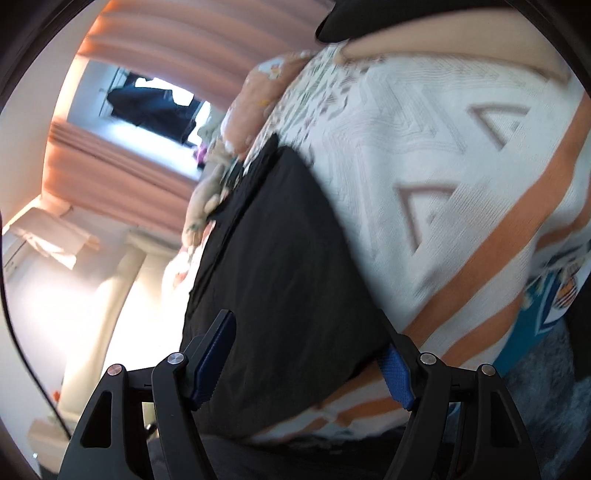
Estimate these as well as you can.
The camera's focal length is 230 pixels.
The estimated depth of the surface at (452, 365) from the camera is 9 centimeters.
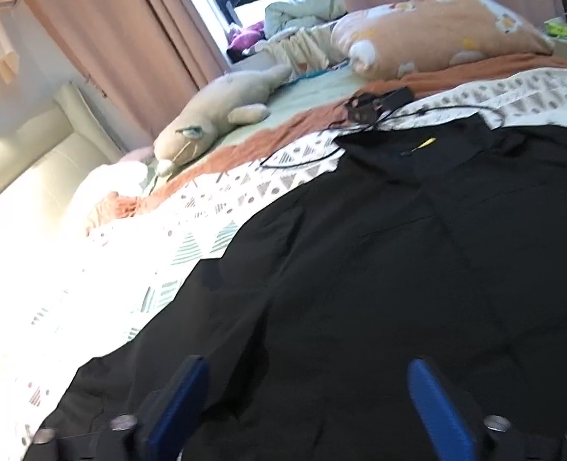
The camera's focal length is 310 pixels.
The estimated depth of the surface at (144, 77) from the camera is 129 centimeters.
